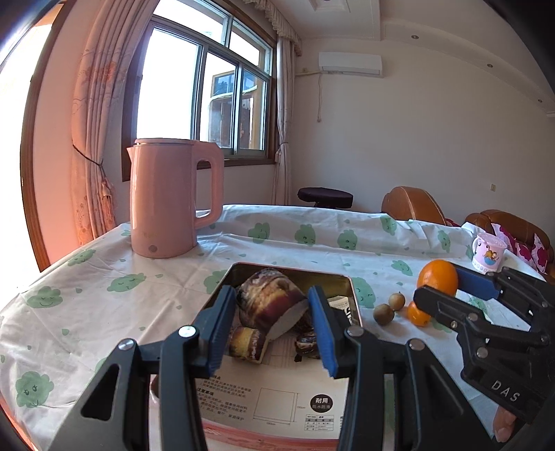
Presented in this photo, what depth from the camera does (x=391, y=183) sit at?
7.063 feet

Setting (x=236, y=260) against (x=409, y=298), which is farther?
(x=236, y=260)

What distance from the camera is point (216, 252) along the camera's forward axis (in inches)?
15.04

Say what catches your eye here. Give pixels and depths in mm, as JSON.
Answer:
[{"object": "purple-brown tuber chunk", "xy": [271, 304], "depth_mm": 105}]

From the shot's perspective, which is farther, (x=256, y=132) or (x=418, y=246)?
(x=256, y=132)

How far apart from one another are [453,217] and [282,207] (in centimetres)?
265.4

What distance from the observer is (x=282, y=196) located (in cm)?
239.7

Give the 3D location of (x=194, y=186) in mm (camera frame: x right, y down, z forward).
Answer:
(-144, -94, 368)

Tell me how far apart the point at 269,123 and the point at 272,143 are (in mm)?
230

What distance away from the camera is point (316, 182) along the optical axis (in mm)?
2495

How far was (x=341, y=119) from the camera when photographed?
2147mm

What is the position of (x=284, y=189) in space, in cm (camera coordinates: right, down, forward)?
(14.7, -54.8, 236.8)

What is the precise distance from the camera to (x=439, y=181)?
187.3 centimetres

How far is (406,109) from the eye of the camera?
1769 millimetres

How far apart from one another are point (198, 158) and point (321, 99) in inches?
97.78

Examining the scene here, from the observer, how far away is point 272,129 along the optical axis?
2170 mm

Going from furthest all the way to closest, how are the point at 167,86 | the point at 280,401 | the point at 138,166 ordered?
the point at 167,86 → the point at 138,166 → the point at 280,401

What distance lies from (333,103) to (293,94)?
493mm
